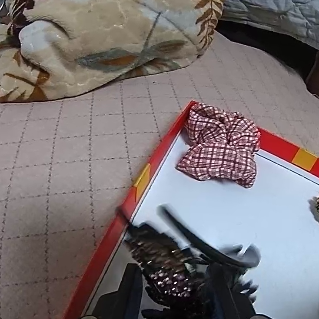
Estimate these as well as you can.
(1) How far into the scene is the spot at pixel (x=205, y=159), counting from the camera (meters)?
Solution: 0.219 m.
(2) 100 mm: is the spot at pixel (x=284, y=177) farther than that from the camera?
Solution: Yes.
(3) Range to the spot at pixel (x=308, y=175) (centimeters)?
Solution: 26.5 cm.
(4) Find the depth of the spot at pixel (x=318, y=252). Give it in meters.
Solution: 0.195 m.
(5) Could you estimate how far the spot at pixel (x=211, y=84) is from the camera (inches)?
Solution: 15.4 in.
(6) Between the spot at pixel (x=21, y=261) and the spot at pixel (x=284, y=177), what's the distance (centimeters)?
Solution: 24.9 cm.
